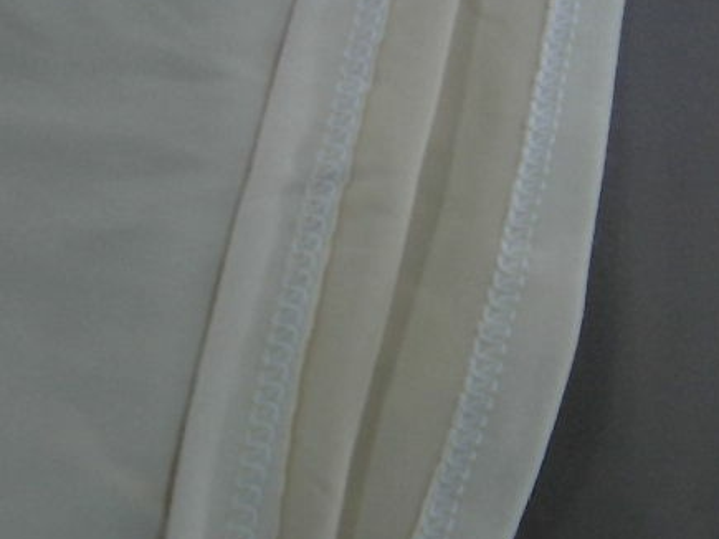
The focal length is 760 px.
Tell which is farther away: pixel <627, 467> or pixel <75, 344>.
Pixel <627, 467>.
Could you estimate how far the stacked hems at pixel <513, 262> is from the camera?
Roughly 15.9 centimetres.
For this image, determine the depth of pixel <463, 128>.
Roughly 16.0 centimetres.
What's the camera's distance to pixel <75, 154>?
Roughly 14.5 centimetres.
